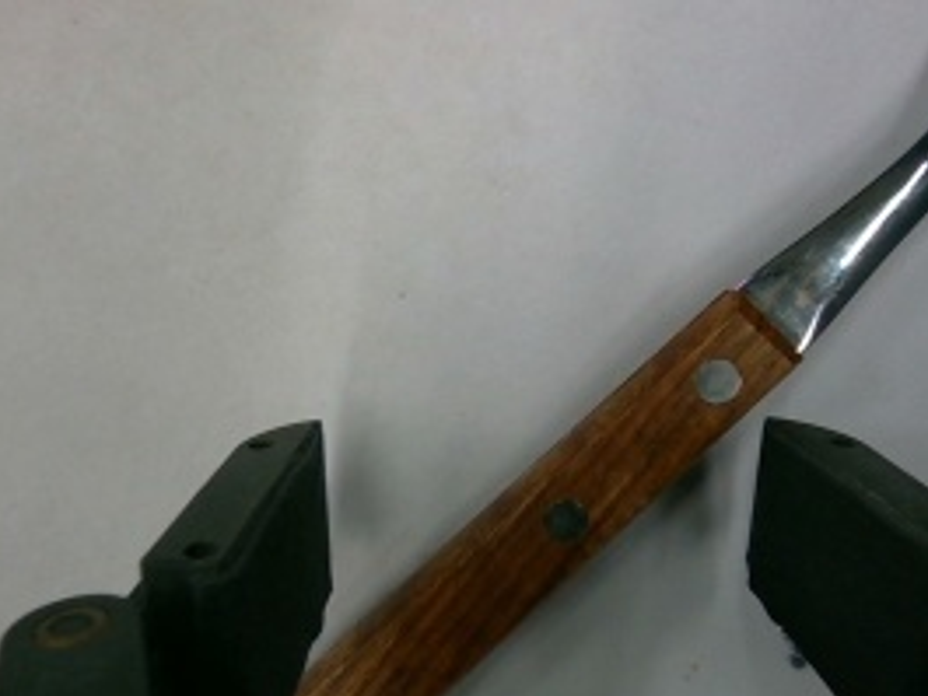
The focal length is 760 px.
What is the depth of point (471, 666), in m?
0.11
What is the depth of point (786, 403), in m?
0.11
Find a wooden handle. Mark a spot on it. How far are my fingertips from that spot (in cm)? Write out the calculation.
Where the fingertips would meet: pixel (548, 463), depth: about 11.2 cm
Wooden handle: pixel (446, 620), depth: about 10.8 cm
Ahead = object depth - fingertip depth = 10.8 - 11.2 = -0.4 cm
Right of the fingertips: about -1.5 cm
Down from the fingertips: about 2.2 cm
Straight-line distance = sqrt(ahead^2 + right^2 + down^2) = sqrt((-0.4)^2 + (-1.5)^2 + 2.2^2) = 2.7 cm
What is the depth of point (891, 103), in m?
0.10
